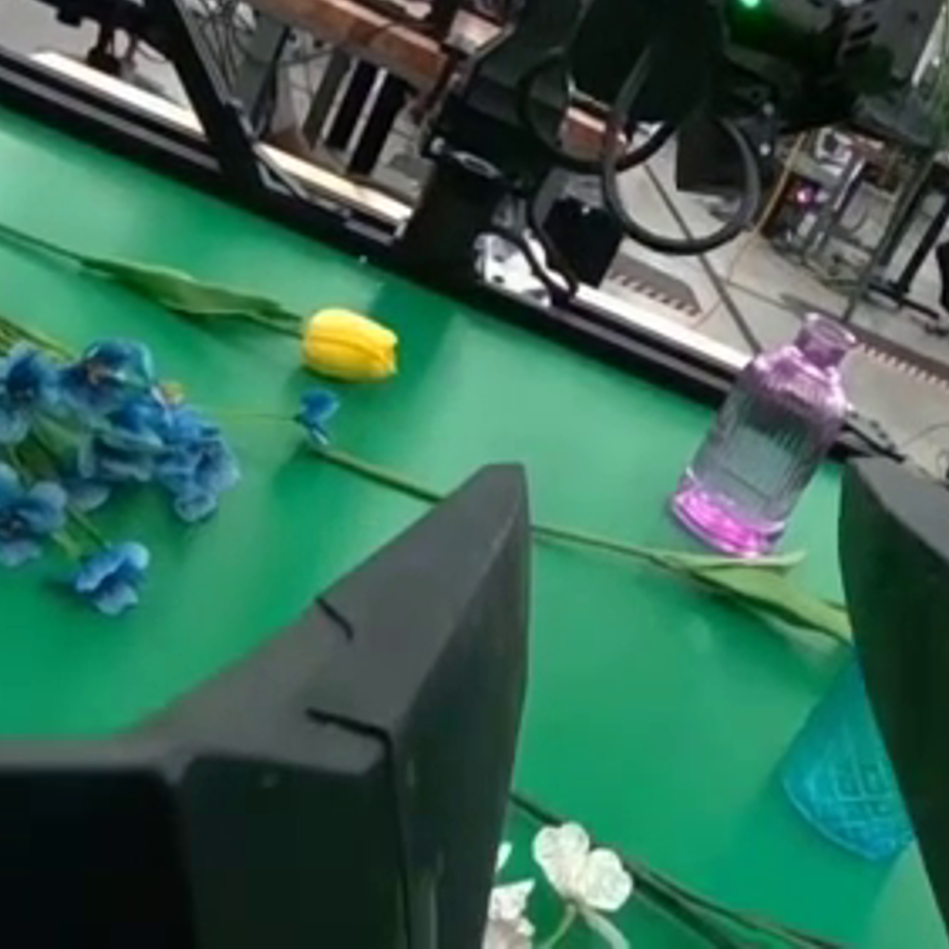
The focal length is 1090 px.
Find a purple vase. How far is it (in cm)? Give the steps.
Position in the image: (772, 442)
Edges: (724, 406), (817, 460)
Apparent size = √((817 − 724)² + (460 − 406)²) = 108 px
True size ≈ 5.6 cm
Distance = focal length × true size ÷ apparent size = 1090 × 5.6 ÷ 108 = 56.5 cm
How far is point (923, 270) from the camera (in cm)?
513.3
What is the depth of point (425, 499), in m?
0.50
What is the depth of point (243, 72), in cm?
217.8
